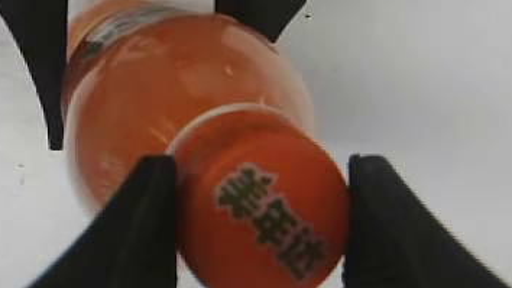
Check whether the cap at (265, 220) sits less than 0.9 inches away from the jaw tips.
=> Yes
